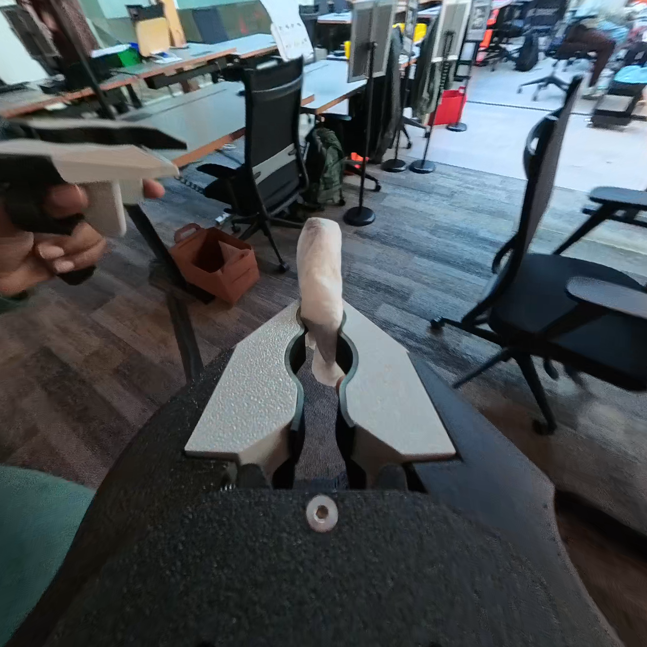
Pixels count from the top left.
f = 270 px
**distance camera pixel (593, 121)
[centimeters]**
Maybe 307 cm.

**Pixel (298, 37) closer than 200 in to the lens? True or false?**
true

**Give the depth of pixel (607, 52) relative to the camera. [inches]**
125 in or so.

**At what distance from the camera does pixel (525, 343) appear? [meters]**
Somewhere near 0.90 m.

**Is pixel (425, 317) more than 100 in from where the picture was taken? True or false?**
false

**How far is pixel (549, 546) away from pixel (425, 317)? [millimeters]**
I get 1597 mm.

